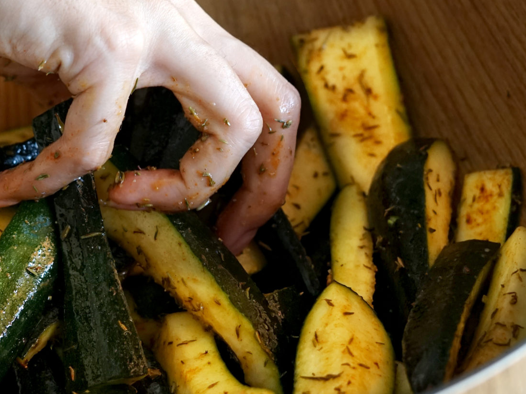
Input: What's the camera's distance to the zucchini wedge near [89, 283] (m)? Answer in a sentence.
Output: Its depth is about 0.598 m.
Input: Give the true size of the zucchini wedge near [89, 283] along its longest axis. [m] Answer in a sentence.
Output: My estimate is 0.098 m.
